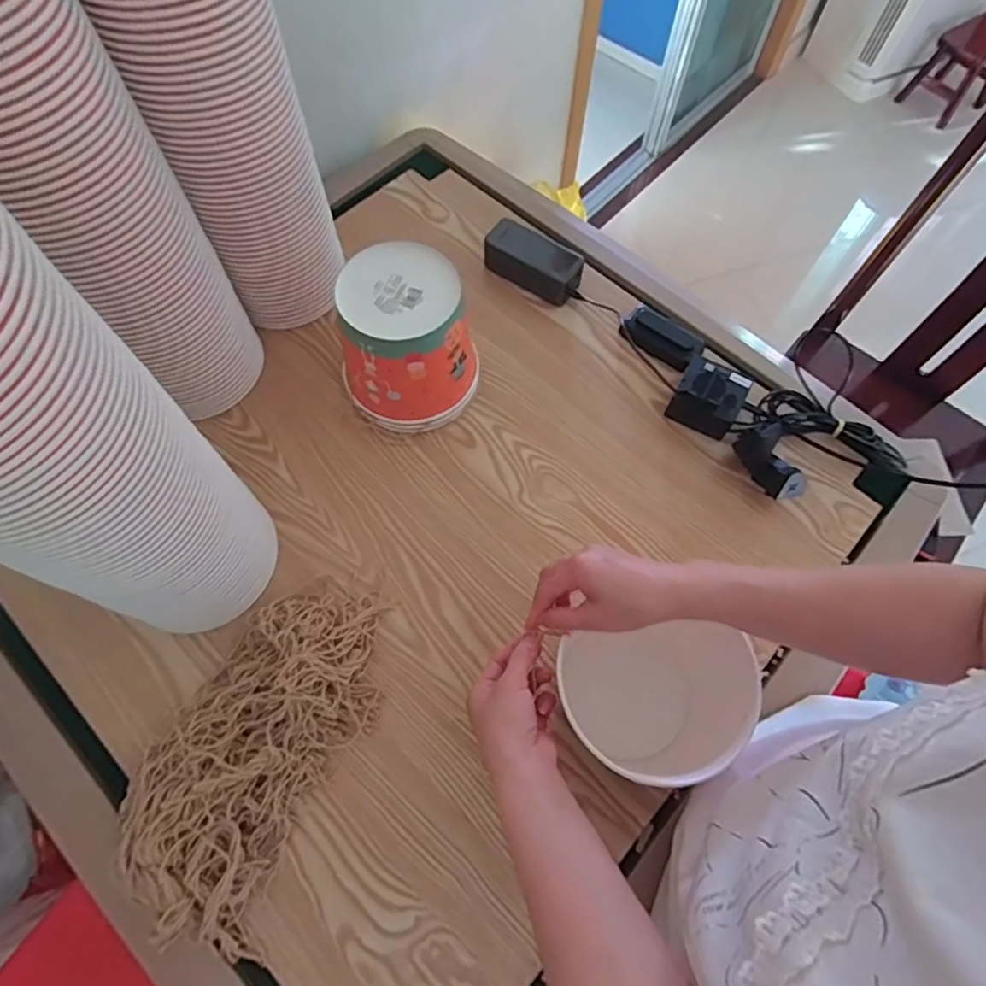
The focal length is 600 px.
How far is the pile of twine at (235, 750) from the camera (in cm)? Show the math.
Opposite edges: (352, 594), (160, 939)
Actual size ≈ 36.7 cm
Size in pixels = √((352 - 160)² + (939 - 594)²) = 395 px
Distance from the camera = focal length · actual size / size in pixels = 600 · 36.7 / 395 = 55.7 cm
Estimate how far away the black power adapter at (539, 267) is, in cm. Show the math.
Opposite edges: (486, 235), (577, 287)
Actual size ≈ 14.1 cm
Size in pixels = √((577 - 486)² + (287 - 235)²) = 105 px
Distance from the camera = focal length · actual size / size in pixels = 600 · 14.1 / 105 = 80.6 cm
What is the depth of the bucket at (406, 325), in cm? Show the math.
Opposite edges: (406, 241), (406, 431)
Actual size ≈ 21.5 cm
Size in pixels = 431 - 241 = 190 px
Distance from the camera = focal length · actual size / size in pixels = 600 · 21.5 / 190 = 67.9 cm
